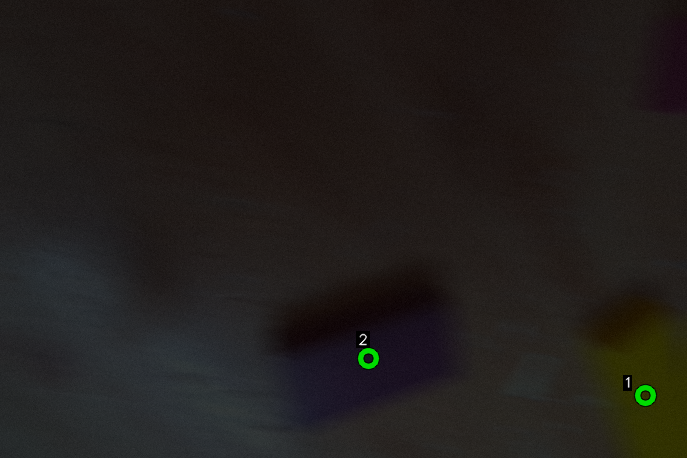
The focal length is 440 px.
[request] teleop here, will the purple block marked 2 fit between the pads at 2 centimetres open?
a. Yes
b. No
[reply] b
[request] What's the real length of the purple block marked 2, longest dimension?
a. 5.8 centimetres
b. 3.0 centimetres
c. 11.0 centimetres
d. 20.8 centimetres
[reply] a
